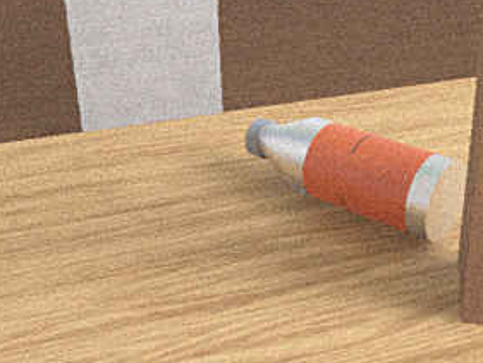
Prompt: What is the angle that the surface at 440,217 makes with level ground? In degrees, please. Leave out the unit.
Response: 90

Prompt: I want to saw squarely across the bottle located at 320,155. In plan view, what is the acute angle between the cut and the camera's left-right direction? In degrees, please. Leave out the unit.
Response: 47

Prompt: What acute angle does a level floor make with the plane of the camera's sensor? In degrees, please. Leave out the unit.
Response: 61

